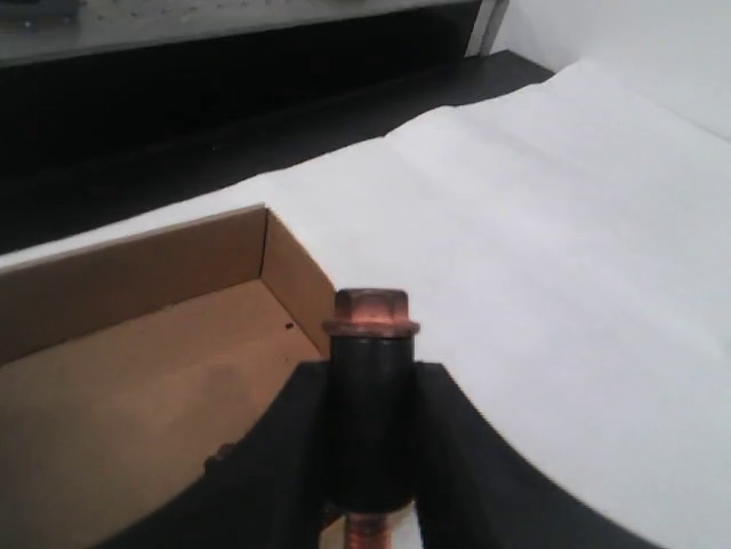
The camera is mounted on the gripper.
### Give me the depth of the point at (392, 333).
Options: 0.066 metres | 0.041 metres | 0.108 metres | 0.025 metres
0.108 metres

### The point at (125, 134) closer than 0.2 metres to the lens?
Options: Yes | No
No

